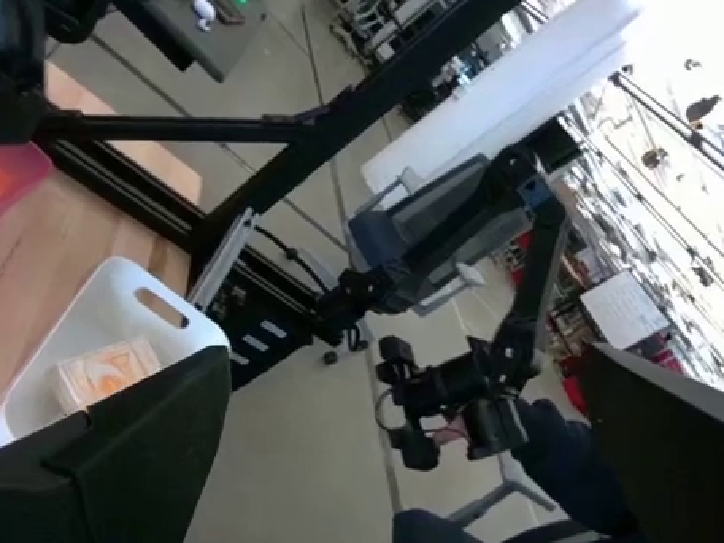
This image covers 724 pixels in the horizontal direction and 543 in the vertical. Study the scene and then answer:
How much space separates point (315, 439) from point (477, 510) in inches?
30.23

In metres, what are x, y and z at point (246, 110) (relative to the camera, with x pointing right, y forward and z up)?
(-0.731, 3.265, 1.021)

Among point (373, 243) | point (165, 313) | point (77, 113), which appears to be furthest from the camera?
point (373, 243)

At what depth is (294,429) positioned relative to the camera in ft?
6.383

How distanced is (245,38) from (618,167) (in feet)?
14.338

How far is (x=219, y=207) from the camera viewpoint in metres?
0.639

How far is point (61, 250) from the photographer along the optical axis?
0.501 m

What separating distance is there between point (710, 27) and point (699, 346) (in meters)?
2.505

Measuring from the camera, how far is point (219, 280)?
613mm

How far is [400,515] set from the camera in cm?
132.4

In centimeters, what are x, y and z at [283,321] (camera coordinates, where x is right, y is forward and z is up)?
(-11.6, 76.0, -7.4)

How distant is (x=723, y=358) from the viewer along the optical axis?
4.150m

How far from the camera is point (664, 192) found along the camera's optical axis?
4.371m

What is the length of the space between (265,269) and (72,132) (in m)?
0.309

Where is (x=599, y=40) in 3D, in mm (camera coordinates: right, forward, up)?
(1520, 3277, 1480)

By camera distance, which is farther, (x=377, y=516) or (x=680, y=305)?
(x=680, y=305)

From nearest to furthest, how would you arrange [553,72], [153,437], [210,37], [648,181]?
[153,437]
[210,37]
[553,72]
[648,181]

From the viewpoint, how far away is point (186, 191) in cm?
72.7

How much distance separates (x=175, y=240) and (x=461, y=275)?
74.37 inches

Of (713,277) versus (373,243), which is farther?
(713,277)

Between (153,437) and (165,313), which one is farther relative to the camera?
(165,313)

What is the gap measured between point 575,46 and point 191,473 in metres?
3.848

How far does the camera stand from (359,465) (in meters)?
2.146
